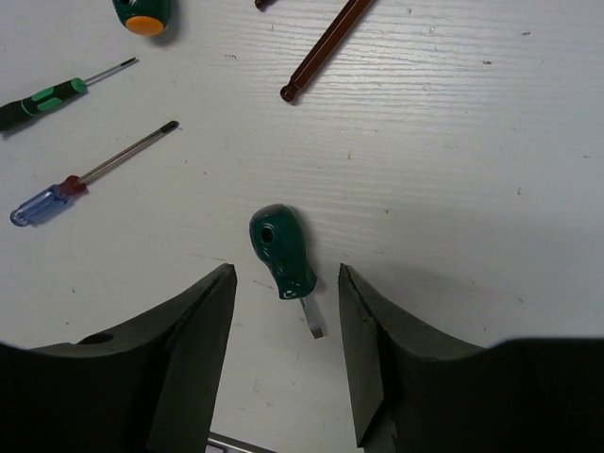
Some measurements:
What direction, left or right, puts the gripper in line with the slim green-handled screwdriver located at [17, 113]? Left, judging by the image.
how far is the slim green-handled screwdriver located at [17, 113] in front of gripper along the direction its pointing 0.163 metres ahead.
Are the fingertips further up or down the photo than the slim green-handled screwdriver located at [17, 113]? In the photo, the fingertips appear further down.
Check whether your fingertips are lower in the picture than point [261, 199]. Yes.
